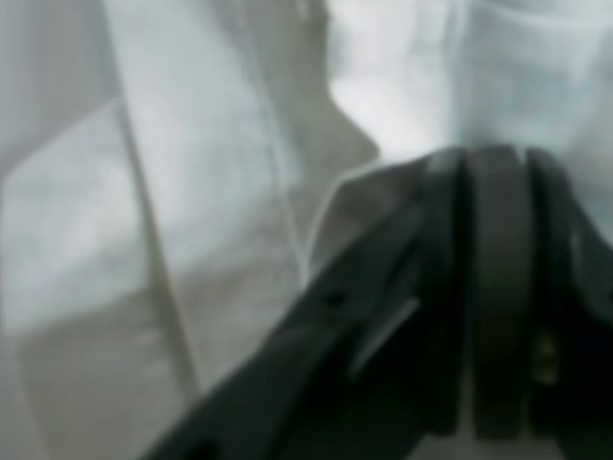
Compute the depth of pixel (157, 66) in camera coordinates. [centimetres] Approximately 12.4 centimetres.
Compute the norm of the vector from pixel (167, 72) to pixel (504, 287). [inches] Approximately 2.8 inches.
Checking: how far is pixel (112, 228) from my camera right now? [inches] Approximately 5.0 inches.
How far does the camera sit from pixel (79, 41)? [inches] Approximately 5.1 inches.
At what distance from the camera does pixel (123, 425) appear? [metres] Approximately 0.133 metres.
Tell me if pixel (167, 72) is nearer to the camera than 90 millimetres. No.
